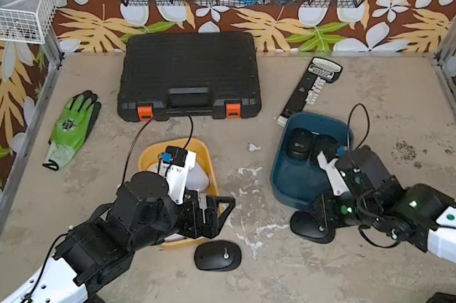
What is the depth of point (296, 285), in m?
0.826
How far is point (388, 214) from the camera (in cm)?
58.6
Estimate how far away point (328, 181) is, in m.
0.735
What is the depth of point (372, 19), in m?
1.173
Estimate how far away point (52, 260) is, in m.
0.525
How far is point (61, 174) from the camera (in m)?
0.975
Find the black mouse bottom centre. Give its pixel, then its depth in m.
(210, 255), 0.838 m
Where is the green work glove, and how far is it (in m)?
(73, 125), 1.041 m
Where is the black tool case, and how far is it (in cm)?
(174, 73), 110.7 cm
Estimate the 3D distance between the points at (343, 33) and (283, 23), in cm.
18.9
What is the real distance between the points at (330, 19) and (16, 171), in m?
0.941
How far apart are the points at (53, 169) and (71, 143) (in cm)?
7.8
